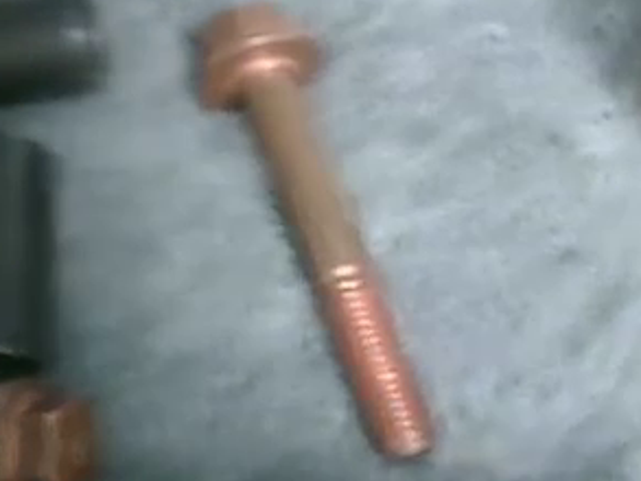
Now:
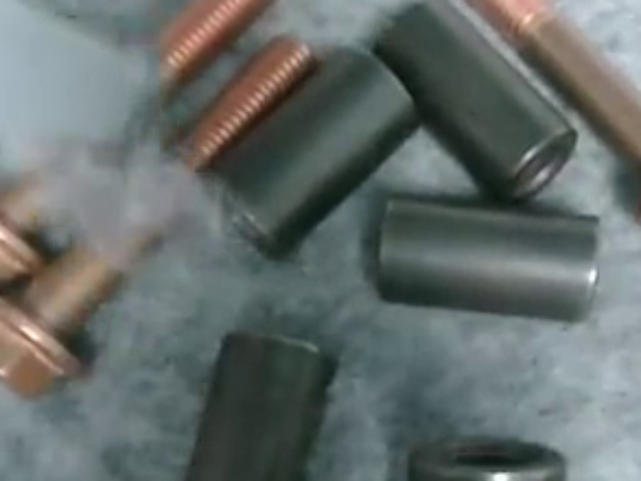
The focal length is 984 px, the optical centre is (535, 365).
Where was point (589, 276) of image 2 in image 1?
[80, 34]
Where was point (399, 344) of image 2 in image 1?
out of view
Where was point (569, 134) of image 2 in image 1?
out of view
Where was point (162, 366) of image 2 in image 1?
out of view
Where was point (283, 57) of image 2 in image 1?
out of view
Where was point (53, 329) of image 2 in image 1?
out of view
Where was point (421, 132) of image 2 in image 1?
out of view
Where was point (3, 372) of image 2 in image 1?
out of view
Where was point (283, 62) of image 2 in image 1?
out of view
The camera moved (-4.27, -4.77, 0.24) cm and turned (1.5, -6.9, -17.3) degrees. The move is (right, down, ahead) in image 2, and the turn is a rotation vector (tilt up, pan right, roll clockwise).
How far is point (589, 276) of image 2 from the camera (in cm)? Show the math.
Match in image 1: (80, 34)
Lens distortion: small
Without the rotation = (80, 34) rotated by (-1.5, 6.9, 17.3) degrees = (326, -22)
Parallax in y = -22 - 276 = -298 px
Pixels from centre = -22 - 365 = -387 px
Depth = (focal length * move down - pixels from centre * move ahead) / parallax = (984 * (-4.77) - (-387) * 0.24) / (-298) = (-4693.68 - (-92.88)) / (-298) = -4600.8 / (-298) = 15.4 cm
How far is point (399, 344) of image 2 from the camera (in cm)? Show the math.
Match in image 1: out of view, so can't triangulate
Depth by eye ~ 16.2 cm
